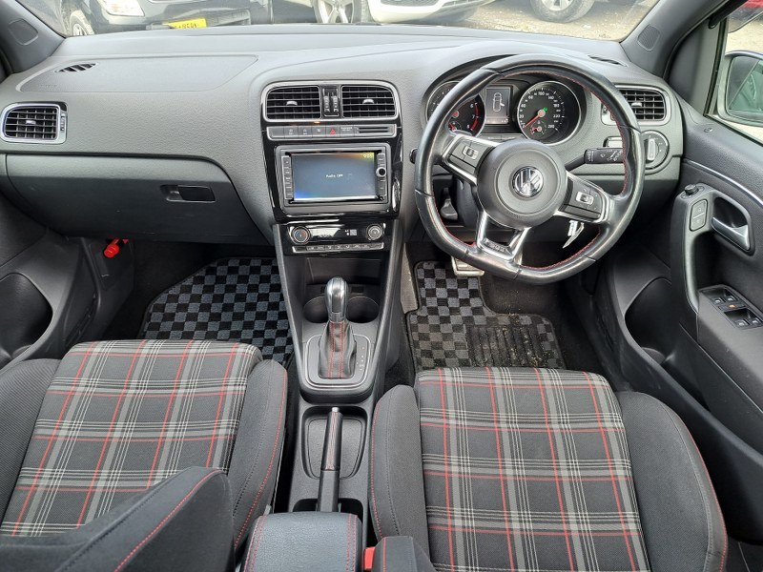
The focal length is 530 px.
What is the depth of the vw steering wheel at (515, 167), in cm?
87.8
